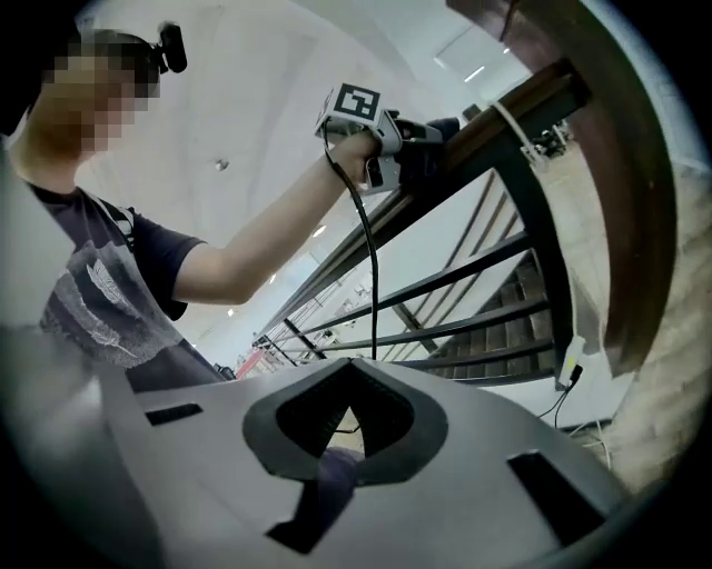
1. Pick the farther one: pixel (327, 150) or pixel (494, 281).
Pixel (494, 281)
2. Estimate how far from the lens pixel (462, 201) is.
1352 mm
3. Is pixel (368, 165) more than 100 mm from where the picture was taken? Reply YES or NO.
YES
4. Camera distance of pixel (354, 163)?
218 mm
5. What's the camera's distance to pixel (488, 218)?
1273 mm
